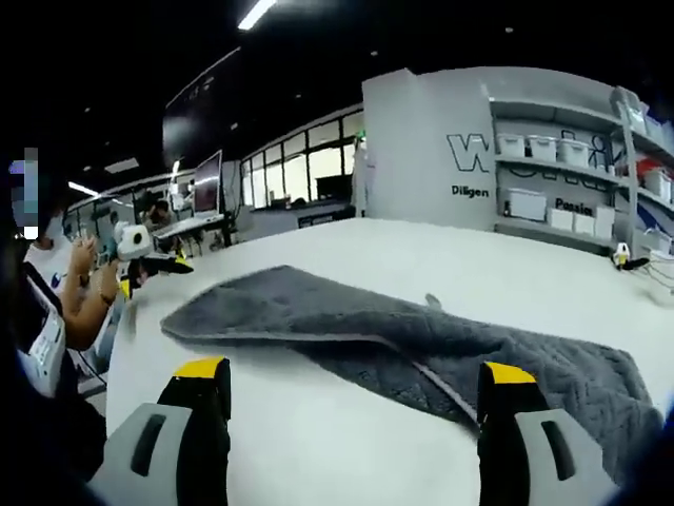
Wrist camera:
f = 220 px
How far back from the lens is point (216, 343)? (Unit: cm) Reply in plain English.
In camera coordinates, point (216, 343) has a depth of 24 centimetres.

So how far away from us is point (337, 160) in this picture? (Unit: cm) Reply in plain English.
In camera coordinates, point (337, 160) has a depth of 402 centimetres.

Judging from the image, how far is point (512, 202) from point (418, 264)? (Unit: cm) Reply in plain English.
Point (512, 202) and point (418, 264) are 187 centimetres apart.

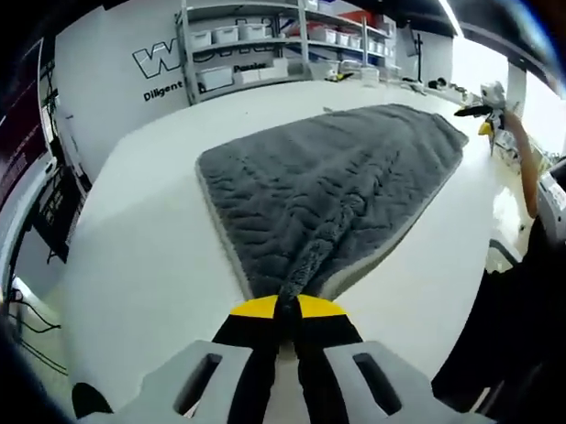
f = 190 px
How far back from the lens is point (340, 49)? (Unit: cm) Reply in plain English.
In camera coordinates, point (340, 49) has a depth of 281 centimetres.

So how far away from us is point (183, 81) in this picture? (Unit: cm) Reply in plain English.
In camera coordinates, point (183, 81) has a depth of 186 centimetres.

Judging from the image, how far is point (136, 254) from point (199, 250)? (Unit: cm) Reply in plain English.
Point (136, 254) and point (199, 250) are 8 centimetres apart.

